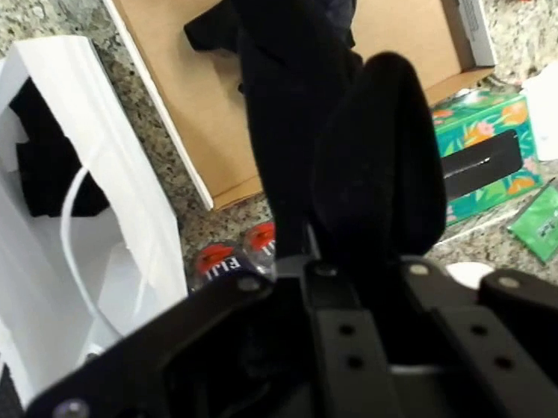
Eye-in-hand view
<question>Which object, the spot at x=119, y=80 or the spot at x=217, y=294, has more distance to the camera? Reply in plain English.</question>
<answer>The spot at x=119, y=80, it's more distant.</answer>
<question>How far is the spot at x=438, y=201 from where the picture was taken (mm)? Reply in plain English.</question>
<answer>152 millimetres, roughly.</answer>
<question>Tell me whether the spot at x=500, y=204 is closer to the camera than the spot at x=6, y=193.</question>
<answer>No.</answer>
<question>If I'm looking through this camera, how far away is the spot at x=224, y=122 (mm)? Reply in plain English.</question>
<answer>Roughly 651 millimetres.</answer>
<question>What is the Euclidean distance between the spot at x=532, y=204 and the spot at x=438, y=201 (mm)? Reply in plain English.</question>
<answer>Estimated: 573 millimetres.</answer>
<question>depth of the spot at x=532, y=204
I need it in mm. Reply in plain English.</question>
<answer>Roughly 666 millimetres from the viewpoint.</answer>
